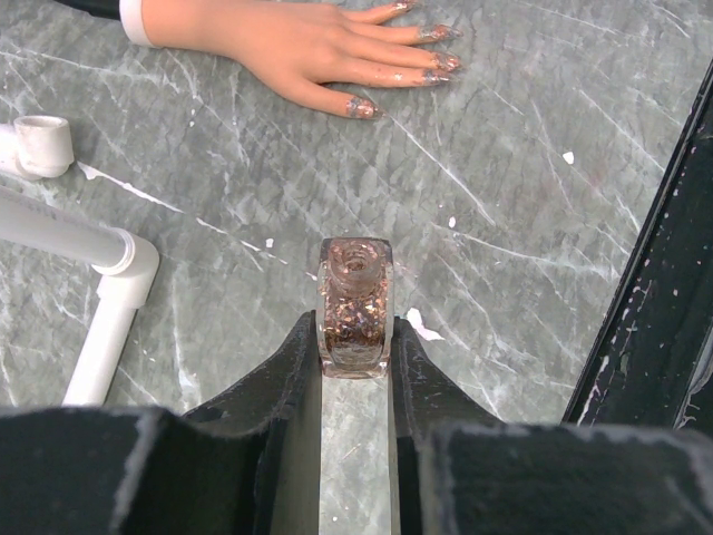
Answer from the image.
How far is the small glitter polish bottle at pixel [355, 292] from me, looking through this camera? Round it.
12 cm
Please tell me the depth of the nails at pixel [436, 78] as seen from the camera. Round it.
36 cm
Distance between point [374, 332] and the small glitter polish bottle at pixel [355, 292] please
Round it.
1 cm
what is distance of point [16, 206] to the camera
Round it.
25 cm
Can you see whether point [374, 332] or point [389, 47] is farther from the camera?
Point [389, 47]
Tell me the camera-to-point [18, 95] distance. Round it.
42 cm
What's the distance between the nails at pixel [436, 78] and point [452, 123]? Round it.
4 cm
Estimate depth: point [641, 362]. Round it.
34 cm
